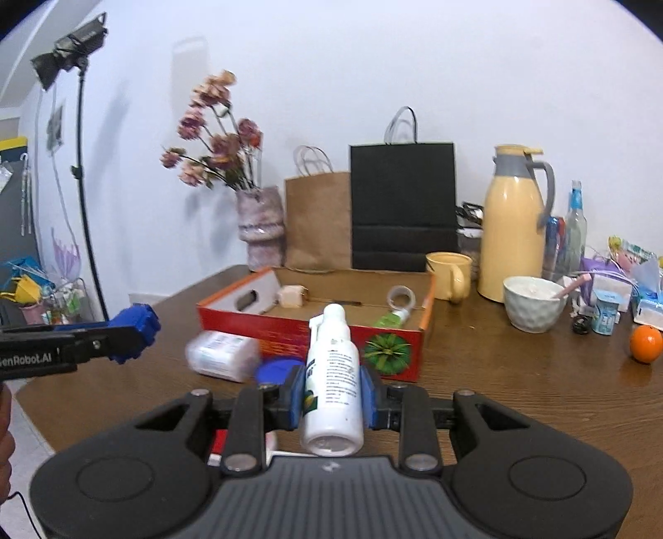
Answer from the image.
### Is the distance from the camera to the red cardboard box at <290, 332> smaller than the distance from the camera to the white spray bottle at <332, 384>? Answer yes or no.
no

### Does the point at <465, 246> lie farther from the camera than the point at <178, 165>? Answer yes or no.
no

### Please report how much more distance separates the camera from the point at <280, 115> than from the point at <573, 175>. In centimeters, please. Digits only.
20.9

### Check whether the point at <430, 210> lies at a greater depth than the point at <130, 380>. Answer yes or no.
yes

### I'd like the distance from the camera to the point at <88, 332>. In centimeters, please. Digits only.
14.1

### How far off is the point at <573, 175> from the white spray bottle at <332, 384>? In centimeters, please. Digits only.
85.8

